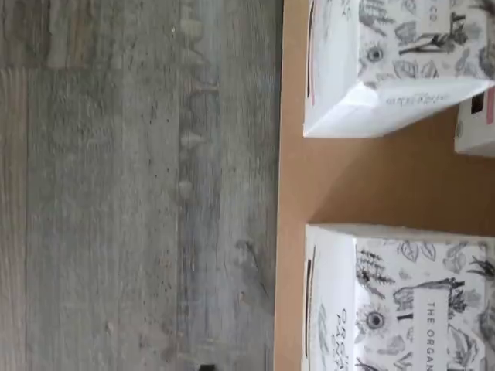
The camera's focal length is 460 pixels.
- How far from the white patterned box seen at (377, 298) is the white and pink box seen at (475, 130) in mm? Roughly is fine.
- About 211 mm, straight-line.
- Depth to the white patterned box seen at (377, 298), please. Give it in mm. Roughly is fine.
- Roughly 202 mm from the viewpoint.
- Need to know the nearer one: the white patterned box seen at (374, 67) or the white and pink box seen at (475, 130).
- The white patterned box, by the look of it.
